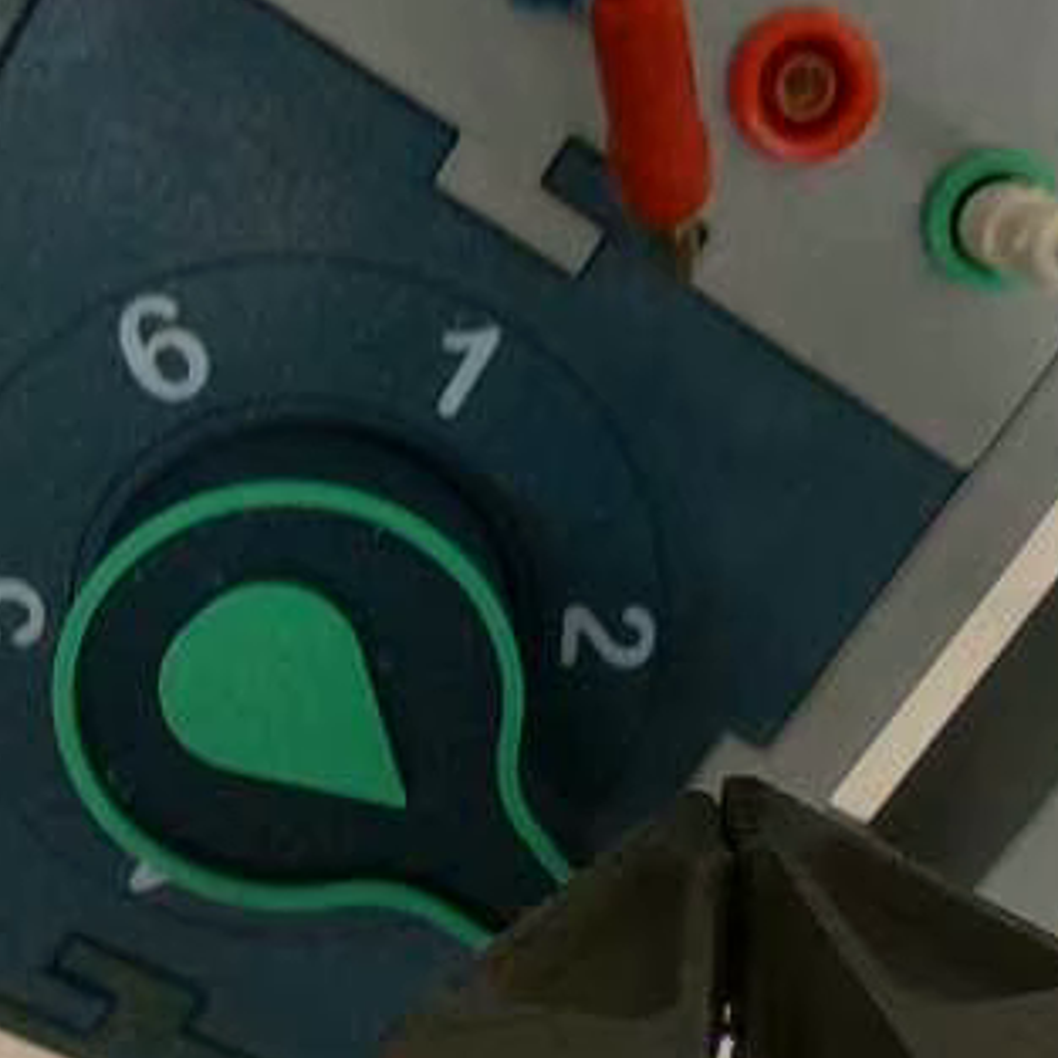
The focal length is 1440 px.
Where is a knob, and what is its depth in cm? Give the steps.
Pixel: (278, 701)
Edges: (63, 752), (523, 658)
Size in pixels = sqrt((523 - 63)^2 + (752 - 658)^2) = 470 px
True size ≈ 4.1 cm
Distance from the camera = focal length * true size / size in pixels = 1440 * 4.1 / 470 = 12.6 cm
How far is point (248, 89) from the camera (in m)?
0.129
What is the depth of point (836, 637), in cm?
15.4
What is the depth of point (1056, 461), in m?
0.151
